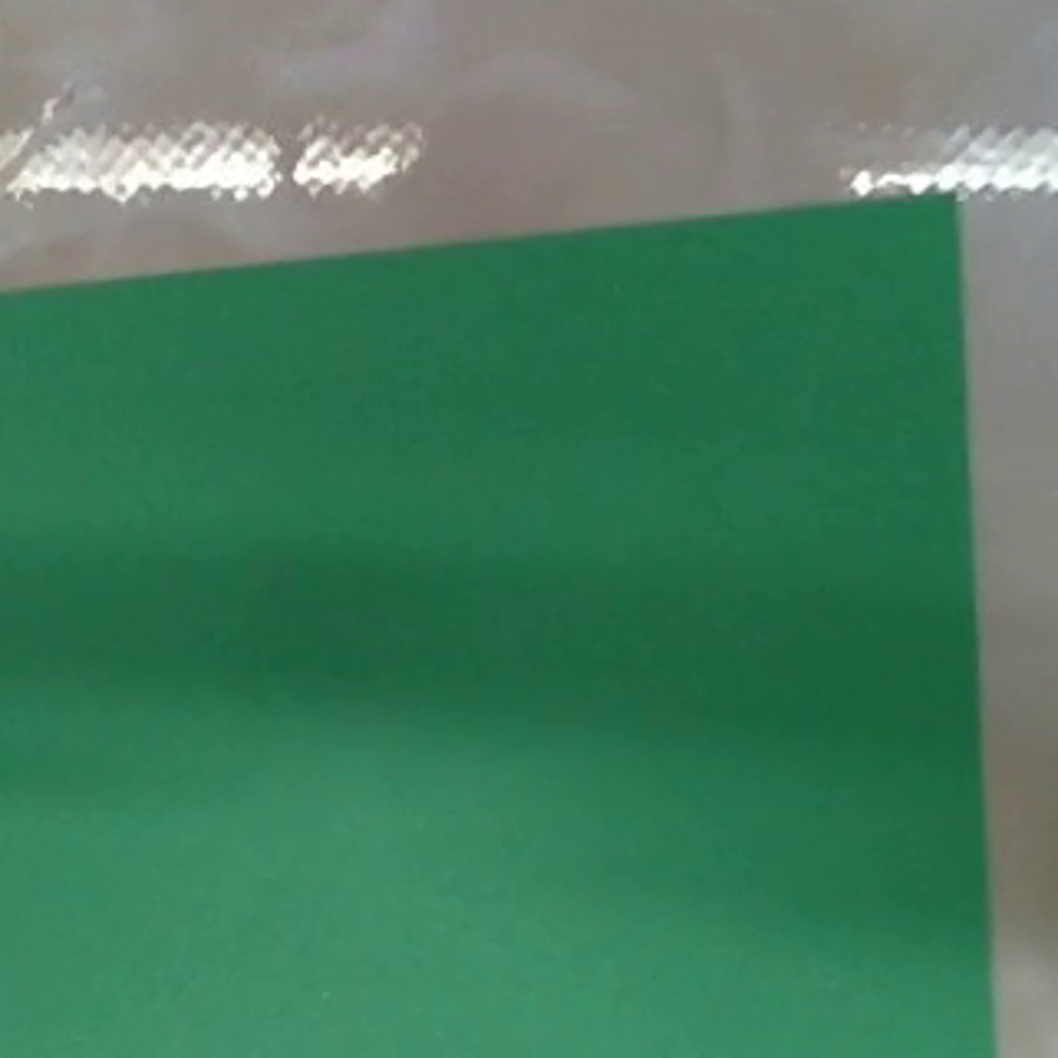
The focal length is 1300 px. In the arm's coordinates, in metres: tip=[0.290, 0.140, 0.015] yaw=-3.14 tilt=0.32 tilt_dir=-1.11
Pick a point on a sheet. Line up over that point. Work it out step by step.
Sheet: at (298, 598)
Going straight down, the gripper lands at: (452, 784)
Error right in the image ≈ -0.012 m
Error up in the image ≈ 0.015 m
Image right, in the arm's axes = (cos(yaw), sin(yaw)) = (cos(-3.14), sin(-3.14)) = (-1.000, -0.002)
Image up, in the arm's axes = (-sin(yaw), cos(yaw)) = (0.002, -1.000)
Move = error right × image right + error up × image up = -0.012 × (-1.000, -0.002) + 0.015 × (0.002, -1.000) = (0.012, -0.015) m
Target = tip + move = (0.290, 0.140) + (0.012, -0.015) = (0.302, 0.125) m
Length of the move = √(0.012² + (-0.015)²) = 0.019 m
Lined up to begin with (within 0.02 m)? 0.019 < 0.02, so yes
